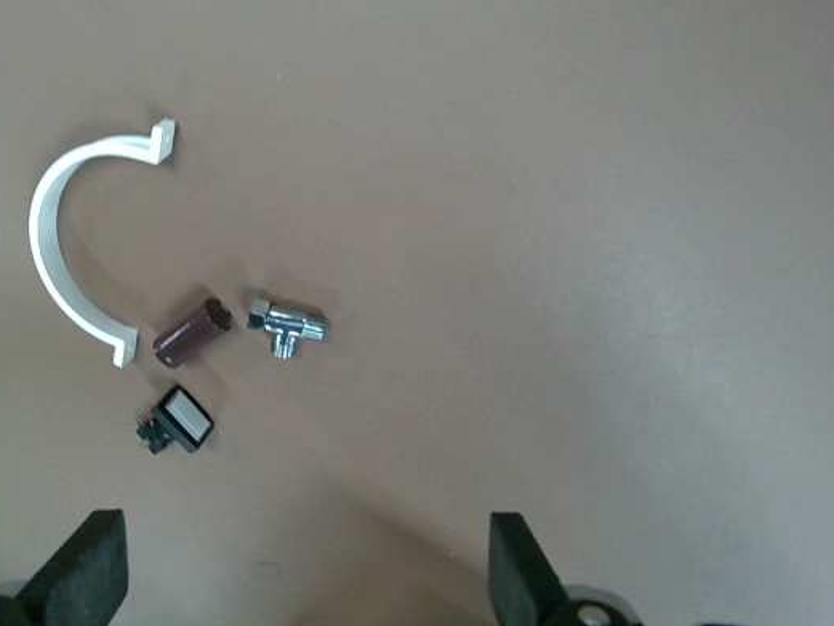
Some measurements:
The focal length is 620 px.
- teleop check: sideways distance from claw to the white curved clip?
A. left: 12.5 cm B. right: 12.5 cm
- A
- Is the tool tip left of the chrome fitting?
A. Yes B. No
- B
- What is the depth gap between the gripper fingertips and the dark cylinder, along the approach direction only?
A. 31.2 cm B. 15.1 cm
- A
